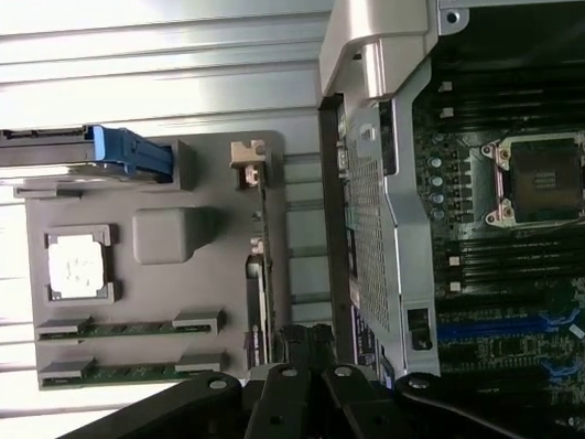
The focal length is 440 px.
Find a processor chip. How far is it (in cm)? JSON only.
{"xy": [545, 168], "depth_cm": 35.1}
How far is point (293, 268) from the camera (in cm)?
37.2
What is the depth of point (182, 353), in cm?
36.3
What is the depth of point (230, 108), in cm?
36.9
